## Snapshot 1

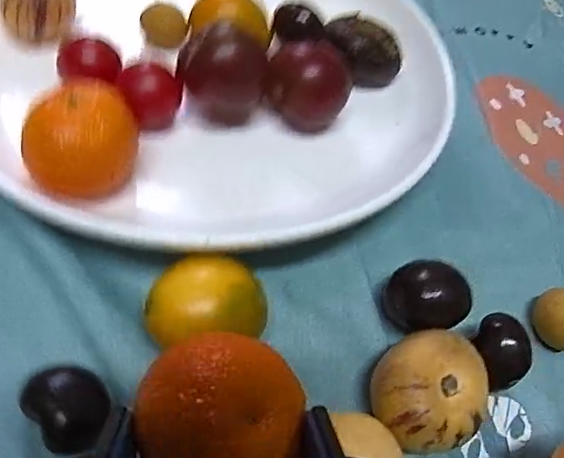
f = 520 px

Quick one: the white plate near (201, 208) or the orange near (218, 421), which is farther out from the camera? the white plate
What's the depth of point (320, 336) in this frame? about 19.5 centimeters
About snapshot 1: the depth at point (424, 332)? about 18.1 centimeters
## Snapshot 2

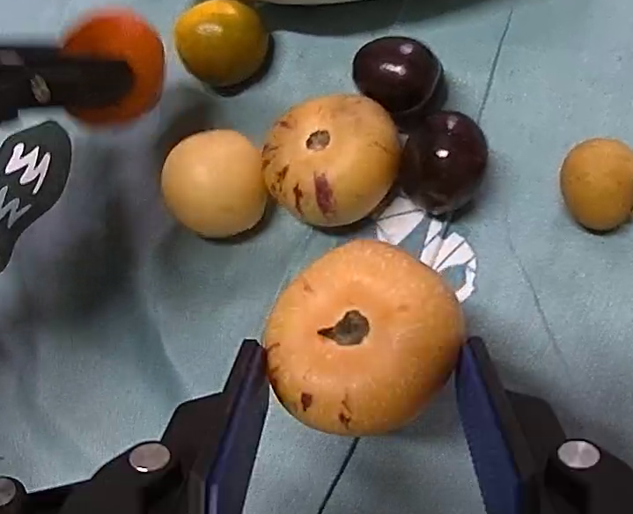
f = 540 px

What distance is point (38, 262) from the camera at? about 22.6 centimeters
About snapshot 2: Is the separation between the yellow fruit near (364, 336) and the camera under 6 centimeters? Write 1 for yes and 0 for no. 0
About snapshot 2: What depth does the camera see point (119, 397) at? about 18.5 centimeters
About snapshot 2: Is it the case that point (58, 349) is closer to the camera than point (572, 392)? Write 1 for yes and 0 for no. 0
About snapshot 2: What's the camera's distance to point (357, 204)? about 16.7 centimeters
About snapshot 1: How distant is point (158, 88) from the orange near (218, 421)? about 14.9 centimeters
